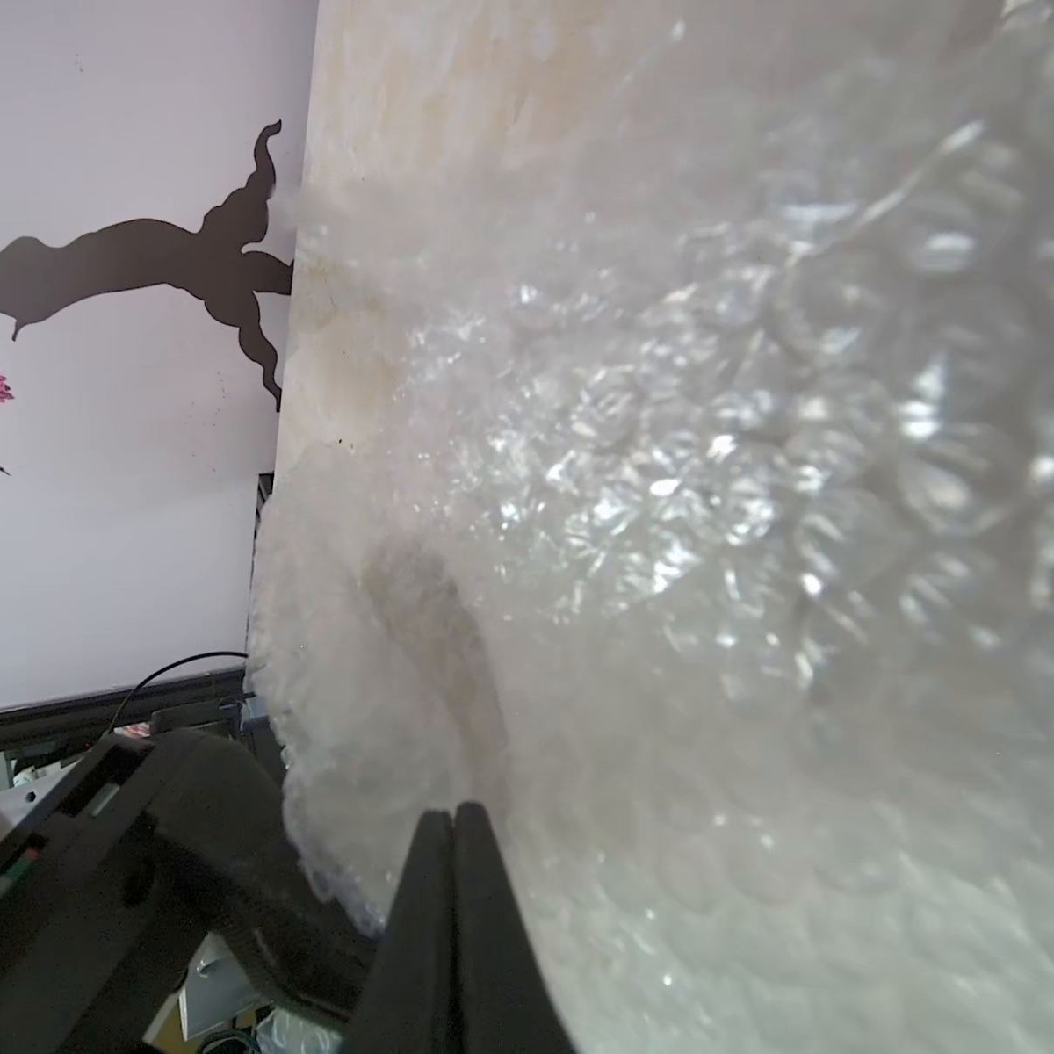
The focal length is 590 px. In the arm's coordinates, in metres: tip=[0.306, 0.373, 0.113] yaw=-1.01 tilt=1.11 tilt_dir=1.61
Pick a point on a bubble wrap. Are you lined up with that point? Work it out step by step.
Bubble wrap: at (859, 678)
Spot straight below the gripper: (807, 735)
Gap right in the image ≈ 0.012 m
Gap up in the image ≈ 0.015 m
Image right, in the arm's axes = (cos(yaw), sin(yaw)) = (cos(-1.01), sin(-1.01)) = (0.532, -0.847)
Image up, in the arm's axes = (-sin(yaw), cos(yaw)) = (0.847, 0.532)
Move = gap right * image right + gap up * image up = 0.012 * (0.532, -0.847) + 0.015 * (0.847, 0.532) = (0.019, -0.002) m
Goal = tip + move = (0.306, 0.373) + (0.019, -0.002) = (0.325, 0.371) m
Length of the move = sqrt(0.019^2 + (-0.002)^2) = 0.019 m
Lined up (within 0.02 m)? 0.019 < 0.02, so yes
